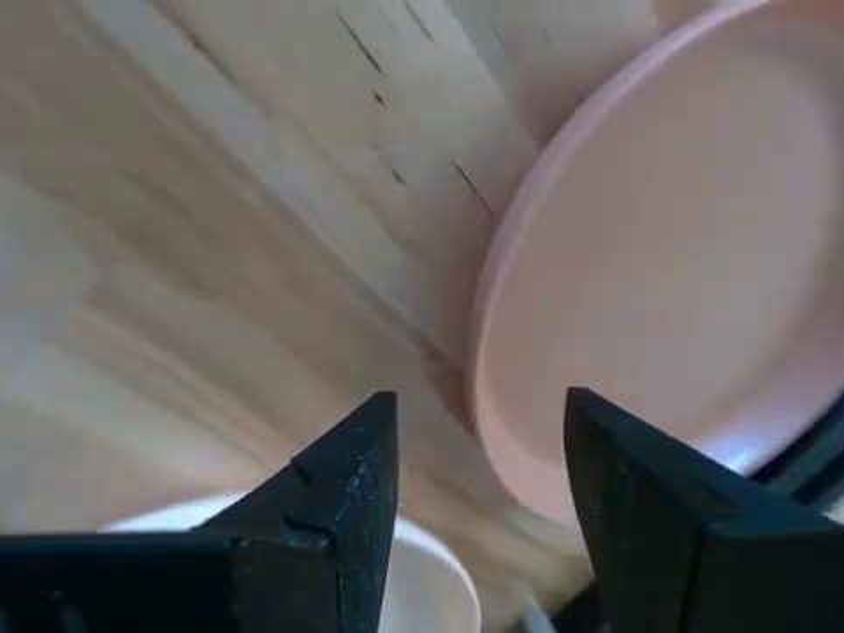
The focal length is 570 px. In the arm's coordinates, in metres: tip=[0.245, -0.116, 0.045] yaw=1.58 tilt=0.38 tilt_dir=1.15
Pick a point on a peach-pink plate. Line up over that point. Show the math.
Peach-pink plate: at (720, 222)
Going straight down, the gripper lands at: (396, 283)
Error right in the picture ≈ 0.118 m
Error up in the picture ≈ 0.002 m
Picture right, in the arm's axes = (cos(yaw), sin(yaw)) = (cos(1.58), sin(1.58)) = (-0.009, 1.000)
Picture up, in the arm's axes = (-sin(yaw), cos(yaw)) = (-1.000, -0.009)
Move = error right × picture right + error up × picture up = 0.118 × (-0.009, 1.000) + 0.002 × (-1.000, -0.009) = (-0.003, 0.118) m
Goal = tip + move = (0.245, -0.116) + (-0.003, 0.118) = (0.242, 0.002) m
Length of the move = √((-0.003)² + 0.118²) = 0.118 m
Already lined up (within 0.02 m)? 0.118 ≥ 0.02, so no
